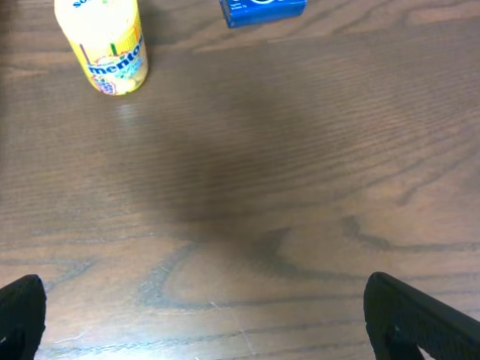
- Is the bottle @ (100, 25) to your left, gripper-wise?
- yes
- In camera terms, does the TCP go up or down to point at the bottle @ (100, 25)?
- up
- How far forward, along the gripper's axis, is the bottle @ (100, 25) from the tips of the jaws?
- 16.9 cm
